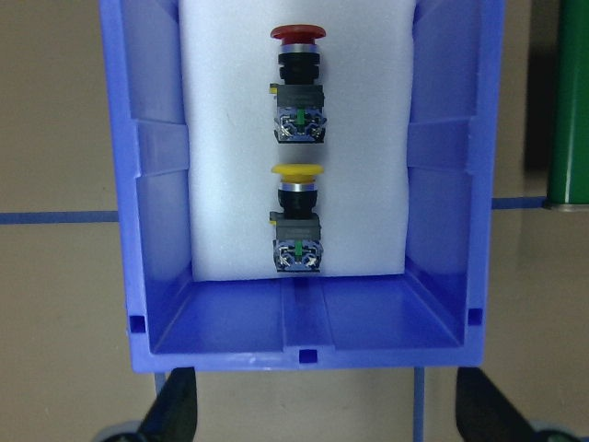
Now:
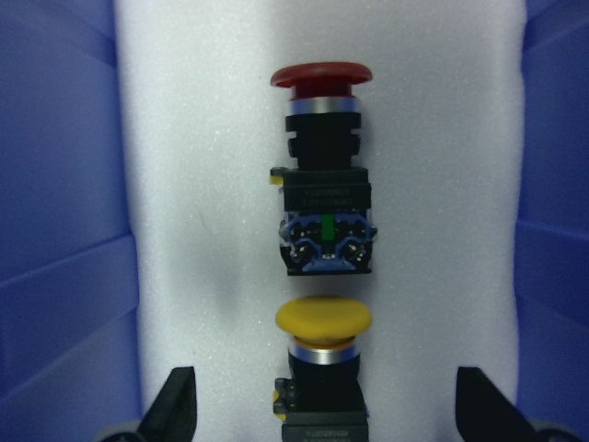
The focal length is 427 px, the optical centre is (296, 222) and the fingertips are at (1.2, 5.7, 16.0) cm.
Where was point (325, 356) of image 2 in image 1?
[298, 187]
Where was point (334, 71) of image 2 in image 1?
[305, 29]
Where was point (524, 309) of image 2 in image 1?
[412, 176]
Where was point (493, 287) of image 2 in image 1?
[395, 162]
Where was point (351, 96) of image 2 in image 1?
[314, 44]
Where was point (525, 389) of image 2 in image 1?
[411, 221]
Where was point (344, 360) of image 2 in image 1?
[308, 190]
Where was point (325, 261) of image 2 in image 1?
[299, 136]
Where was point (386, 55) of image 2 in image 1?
[335, 22]
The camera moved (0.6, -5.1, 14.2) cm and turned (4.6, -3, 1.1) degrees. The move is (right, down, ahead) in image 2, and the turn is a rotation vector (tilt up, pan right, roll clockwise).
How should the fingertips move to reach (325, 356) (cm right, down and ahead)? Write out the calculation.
Same point in image 1: (298, 187)
Lens distortion: small
Without the rotation = (298, 187) rotated by (-4.6, 3, -1.1) degrees = (320, 221)
Disparity in y = 221 − 356 = -135 px
Pixels from centre = 221 − 222 = -1 px
Depth = (focal length × move down − pixels from centre × move ahead) / disparity = (427 × (-5.1) − (-1) × 14.2) / (-135) = (-2177.7 − (-14.2)) / (-135) = -2163.5 / (-135) = 16.0 cm
Right of the camera = (x − centre x) × depth / focal length = (325 − 296) × 16.0 / 427 = 1.1 cm
Down from the camera = (y − centre y) × depth / focal length = (356 − 222) × 16.0 / 427 = 5.0 cm
From the fingertips = (right, down, depth) − fingertips = (1.1, 5.0, 16.0) − (1.2, 5.7, 16.0) = (-0.1, -0.7, 0.0) cm
Is that point where the fingertips would close? yes
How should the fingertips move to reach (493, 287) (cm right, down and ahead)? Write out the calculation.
Same point in image 1: (395, 162)
Lens distortion: small
Without the rotation = (395, 162) rotated by (-4.6, 3, -1.1) degrees = (417, 194)
Disparity in y = 194 − 287 = -93 px
Pixels from centre = 194 − 222 = -28 px
Depth = (focal length × move down − pixels from centre × move ahead) / disparity = (427 × (-5.1) − (-28) × 14.2) / (-93) = (-2177.7 − (-397.6)) / (-93) = -1780.1 / (-93) = 19.1 cm
Right of the camera = (x − centre x) × depth / focal length = (493 − 296) × 19.1 / 427 = 8.8 cm
Down from the camera = (y − centre y) × depth / focal length = (287 − 222) × 19.1 / 427 = 2.9 cm
From the fingertips = (right, down, depth) − fingertips = (8.8, 2.9, 19.1) − (1.2, 5.7, 16.0) = (7.6, -2.8, 3.1) cm
Is that point where the fingertips would close? no
